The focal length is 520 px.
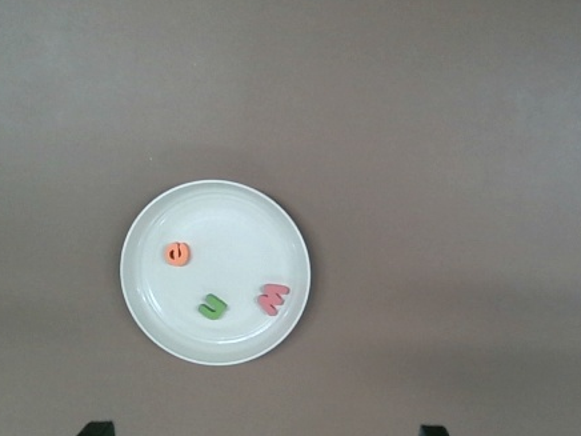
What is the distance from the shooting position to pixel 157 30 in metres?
0.54

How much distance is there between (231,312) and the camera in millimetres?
563

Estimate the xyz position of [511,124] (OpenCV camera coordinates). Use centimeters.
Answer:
(23.1, -9.7, 53.7)

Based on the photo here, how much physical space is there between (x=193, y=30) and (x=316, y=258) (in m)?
0.27

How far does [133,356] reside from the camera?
0.58 metres

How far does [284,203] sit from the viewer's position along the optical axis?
1.814 ft

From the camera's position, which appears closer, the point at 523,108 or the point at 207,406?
the point at 523,108

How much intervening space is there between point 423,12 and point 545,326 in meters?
0.36

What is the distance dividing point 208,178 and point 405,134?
21.2 cm

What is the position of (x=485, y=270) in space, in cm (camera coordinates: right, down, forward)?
(21.3, 5.7, 55.4)

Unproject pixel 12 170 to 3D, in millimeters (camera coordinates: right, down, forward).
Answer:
(-295, -50, 558)

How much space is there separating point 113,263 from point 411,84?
36.9 centimetres

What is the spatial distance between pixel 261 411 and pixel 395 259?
230mm

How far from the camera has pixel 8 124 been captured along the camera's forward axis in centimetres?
55.3

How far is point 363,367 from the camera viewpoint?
0.57 metres

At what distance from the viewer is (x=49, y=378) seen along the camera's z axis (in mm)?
582

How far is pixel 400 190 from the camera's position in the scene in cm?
54.8

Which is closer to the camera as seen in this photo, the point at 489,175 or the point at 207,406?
the point at 489,175

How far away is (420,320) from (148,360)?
12.12 inches

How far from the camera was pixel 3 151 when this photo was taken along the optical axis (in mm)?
556
